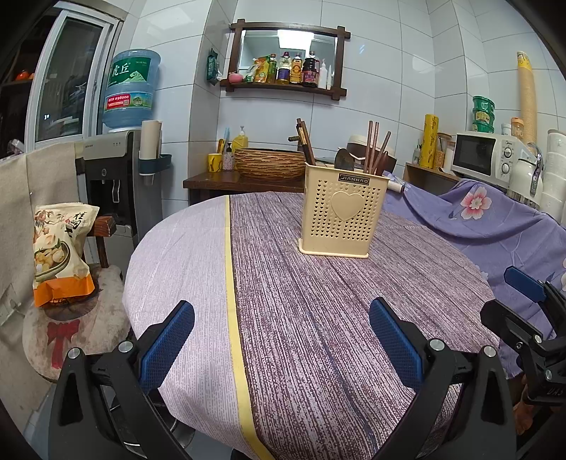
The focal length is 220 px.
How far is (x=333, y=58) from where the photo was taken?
100.9 cm

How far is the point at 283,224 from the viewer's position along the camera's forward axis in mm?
504

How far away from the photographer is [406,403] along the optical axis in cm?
13.1

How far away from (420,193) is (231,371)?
1034 millimetres

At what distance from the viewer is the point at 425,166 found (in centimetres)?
110.4

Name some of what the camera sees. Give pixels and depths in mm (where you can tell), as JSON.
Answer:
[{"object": "round table", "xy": [318, 318], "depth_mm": 242}, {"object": "water dispenser", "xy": [120, 166]}, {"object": "cream perforated utensil holder", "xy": [341, 210], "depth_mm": 350}, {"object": "dark spoon", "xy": [342, 159], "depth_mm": 365}, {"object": "floral purple cloth", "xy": [495, 219]}, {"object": "snack bag", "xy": [60, 248]}]

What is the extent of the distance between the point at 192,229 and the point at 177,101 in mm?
817

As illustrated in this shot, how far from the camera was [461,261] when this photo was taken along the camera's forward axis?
40.5cm

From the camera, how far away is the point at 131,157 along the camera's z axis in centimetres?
68.7

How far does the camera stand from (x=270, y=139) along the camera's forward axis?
4.145ft

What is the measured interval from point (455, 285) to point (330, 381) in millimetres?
327

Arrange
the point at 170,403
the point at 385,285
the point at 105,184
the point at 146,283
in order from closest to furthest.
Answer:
the point at 170,403, the point at 146,283, the point at 385,285, the point at 105,184

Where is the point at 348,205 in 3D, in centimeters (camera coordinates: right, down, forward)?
(10.9, -5.4, 34.5)

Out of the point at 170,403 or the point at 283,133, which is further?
the point at 283,133

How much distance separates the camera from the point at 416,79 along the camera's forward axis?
1002mm

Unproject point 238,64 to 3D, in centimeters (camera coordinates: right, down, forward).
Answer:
(-28.4, -110.7, 103.9)

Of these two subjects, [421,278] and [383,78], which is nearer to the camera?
[421,278]

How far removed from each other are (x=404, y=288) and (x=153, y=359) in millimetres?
346
